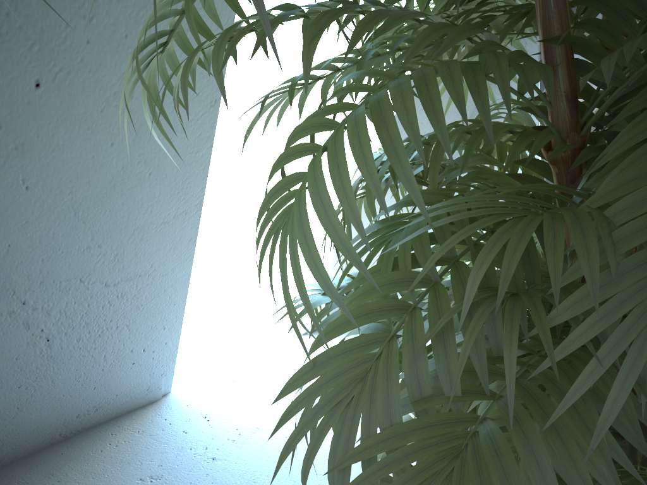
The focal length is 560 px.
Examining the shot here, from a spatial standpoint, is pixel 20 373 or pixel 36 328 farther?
pixel 20 373

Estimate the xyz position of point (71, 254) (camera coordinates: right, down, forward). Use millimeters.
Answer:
(-644, 32, 1433)

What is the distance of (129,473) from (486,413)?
1817 mm

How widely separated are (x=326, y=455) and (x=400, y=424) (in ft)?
5.24

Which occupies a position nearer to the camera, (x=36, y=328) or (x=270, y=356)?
(x=36, y=328)

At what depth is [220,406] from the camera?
2.20m

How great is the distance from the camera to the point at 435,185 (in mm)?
521

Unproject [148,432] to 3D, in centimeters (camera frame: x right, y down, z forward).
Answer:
(-65, 71, 209)

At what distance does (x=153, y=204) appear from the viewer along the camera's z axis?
4.84ft

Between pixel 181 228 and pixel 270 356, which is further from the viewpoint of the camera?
pixel 270 356

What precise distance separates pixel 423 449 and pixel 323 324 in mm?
416

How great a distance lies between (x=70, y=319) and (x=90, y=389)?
1.50ft

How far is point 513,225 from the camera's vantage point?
350mm

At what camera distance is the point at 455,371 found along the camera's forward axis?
0.36 metres

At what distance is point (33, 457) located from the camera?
2019 mm

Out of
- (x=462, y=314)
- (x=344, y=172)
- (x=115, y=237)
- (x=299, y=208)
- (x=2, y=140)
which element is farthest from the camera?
(x=115, y=237)

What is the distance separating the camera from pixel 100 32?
106 cm

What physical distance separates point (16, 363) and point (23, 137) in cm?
80

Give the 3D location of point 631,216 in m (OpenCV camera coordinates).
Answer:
(0.19, -0.02, 0.34)

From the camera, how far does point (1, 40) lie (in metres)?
0.97

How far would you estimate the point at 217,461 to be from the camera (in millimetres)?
1876

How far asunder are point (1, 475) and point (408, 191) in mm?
2128

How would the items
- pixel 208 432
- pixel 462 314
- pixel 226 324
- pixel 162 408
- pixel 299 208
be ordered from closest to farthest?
1. pixel 462 314
2. pixel 299 208
3. pixel 208 432
4. pixel 162 408
5. pixel 226 324
